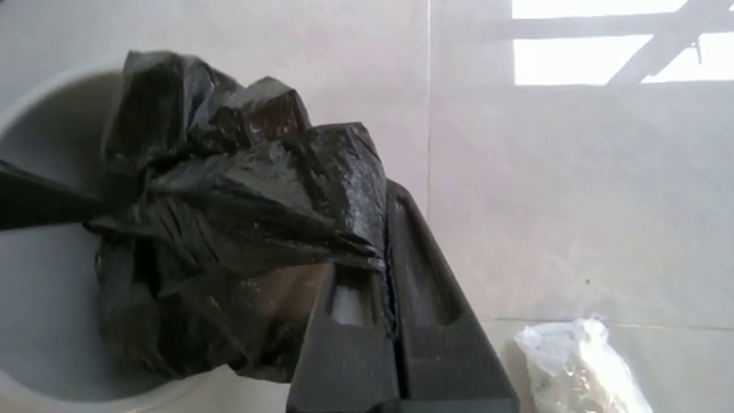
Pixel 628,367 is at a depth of 46.3 cm.
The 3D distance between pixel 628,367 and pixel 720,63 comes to 36.3 cm.
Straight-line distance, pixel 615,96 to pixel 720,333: 28.1 cm.
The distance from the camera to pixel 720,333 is 46.0 cm.
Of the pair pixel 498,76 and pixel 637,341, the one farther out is pixel 498,76.
